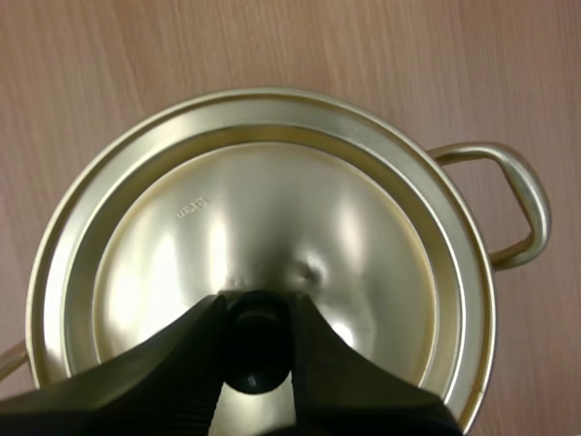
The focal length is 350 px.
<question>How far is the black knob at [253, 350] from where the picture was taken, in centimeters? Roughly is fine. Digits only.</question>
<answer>11</answer>
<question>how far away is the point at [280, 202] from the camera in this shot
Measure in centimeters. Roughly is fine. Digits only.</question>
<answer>14</answer>
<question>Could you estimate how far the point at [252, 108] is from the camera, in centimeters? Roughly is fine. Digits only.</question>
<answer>14</answer>
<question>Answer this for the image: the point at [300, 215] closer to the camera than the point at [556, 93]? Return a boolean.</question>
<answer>true</answer>
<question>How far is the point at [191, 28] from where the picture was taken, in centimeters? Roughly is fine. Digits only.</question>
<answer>20</answer>
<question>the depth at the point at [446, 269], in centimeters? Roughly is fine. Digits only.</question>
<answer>14</answer>
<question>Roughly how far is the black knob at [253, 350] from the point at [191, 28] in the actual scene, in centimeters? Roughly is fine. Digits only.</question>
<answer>18</answer>
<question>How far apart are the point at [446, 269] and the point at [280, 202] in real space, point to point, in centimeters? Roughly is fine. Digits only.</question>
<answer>7</answer>
